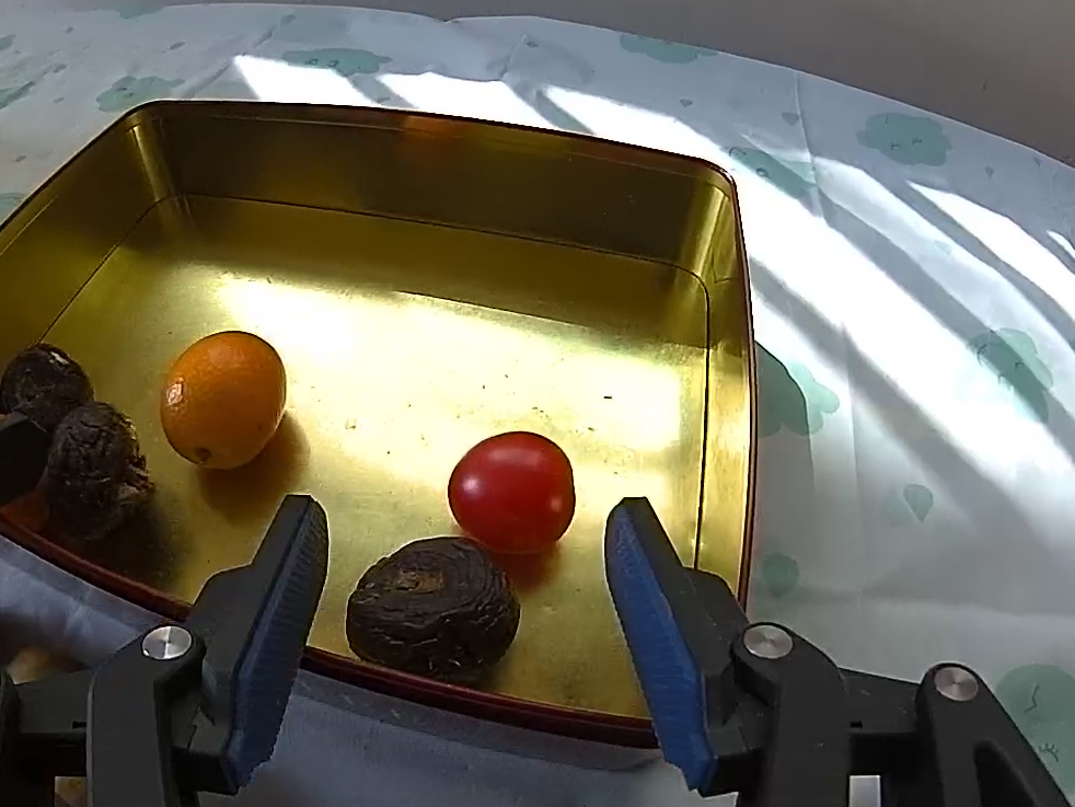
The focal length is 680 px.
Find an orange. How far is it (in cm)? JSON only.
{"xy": [222, 404], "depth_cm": 17.1}
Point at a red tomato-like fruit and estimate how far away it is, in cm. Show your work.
Location: (513, 503)
Edges: (448, 492), (574, 492)
Apparent size = 574 − 448 = 126 px
Physical size ≈ 3.0 cm
Distance from the camera = focal length × physical size / apparent size = 680 × 3.0 / 126 = 16.2 cm
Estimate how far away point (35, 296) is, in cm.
21.3
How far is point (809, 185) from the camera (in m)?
0.286
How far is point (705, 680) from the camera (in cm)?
6.9
